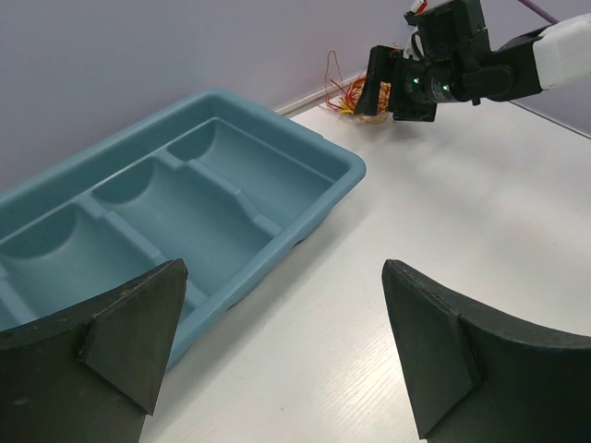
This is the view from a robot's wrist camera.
Which lies at the greater depth: the spot at pixel (174, 372) or the spot at pixel (253, 245)? Answer in a sentence.
=> The spot at pixel (253, 245) is farther.
Give me the range from the camera to the teal four-compartment plastic tray located at (309, 221). A rough figure will do. Tell me briefly.
=> Maybe 39 centimetres.
What's the range from the camera to the spot at pixel (550, 217)? A rough figure will do. Tell me briefly.
=> Somewhere near 52 centimetres.
What depth does the camera see the spot at pixel (549, 197) at? A rough figure will do. Tell me briefly.
=> About 55 centimetres.
How far are the spot at pixel (52, 365) and the teal four-compartment plastic tray located at (309, 221) from each other? A rough figure will do. Tell me briefly.
=> Somewhere around 33 centimetres.
